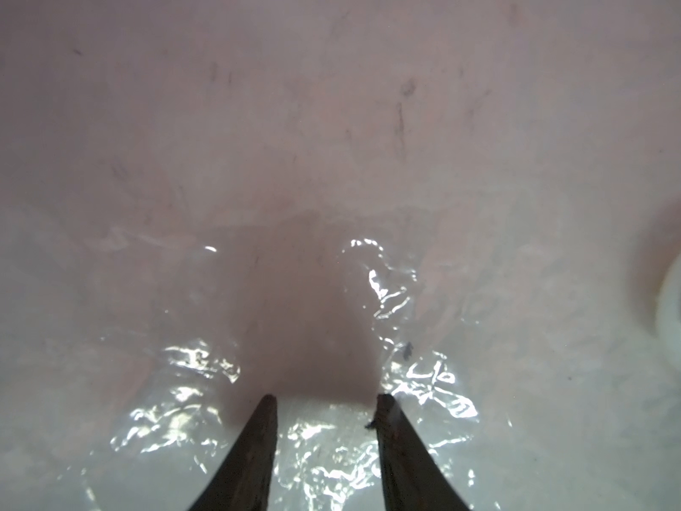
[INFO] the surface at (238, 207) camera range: 9 centimetres
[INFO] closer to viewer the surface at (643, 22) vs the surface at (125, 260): the surface at (125, 260)
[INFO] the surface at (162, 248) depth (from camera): 8 centimetres
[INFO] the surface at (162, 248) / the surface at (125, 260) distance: 1 centimetre
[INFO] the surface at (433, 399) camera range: 11 centimetres
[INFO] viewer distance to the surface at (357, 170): 9 centimetres
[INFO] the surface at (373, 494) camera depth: 11 centimetres
